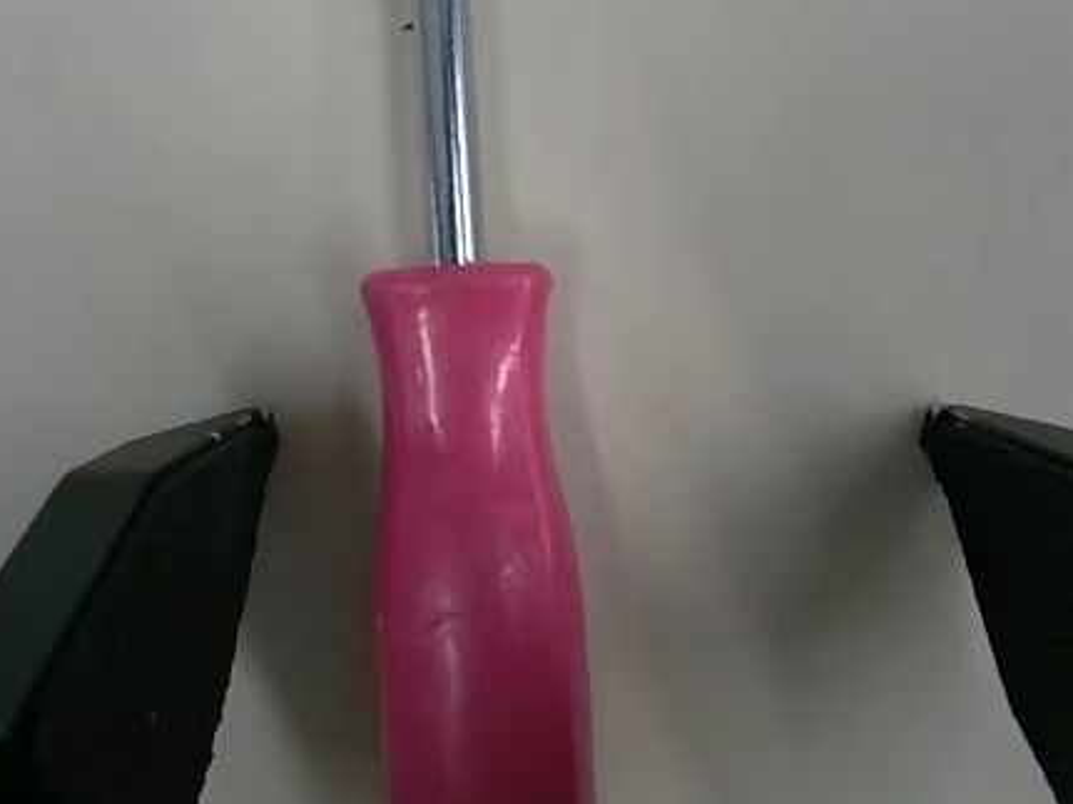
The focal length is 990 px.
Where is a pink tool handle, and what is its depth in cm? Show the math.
Position in the image: (476, 576)
Endpoints: (379, 616), (580, 604)
Span in the image = sqrt((580 - 379)**2 + (616 - 604)**2) = 201 px
Real span ~ 1.9 cm
Distance = focal length * real span / span in the image = 990 * 1.9 / 201 = 9.4 cm
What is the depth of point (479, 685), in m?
0.089
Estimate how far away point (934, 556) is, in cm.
10.4
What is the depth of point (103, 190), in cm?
10.6
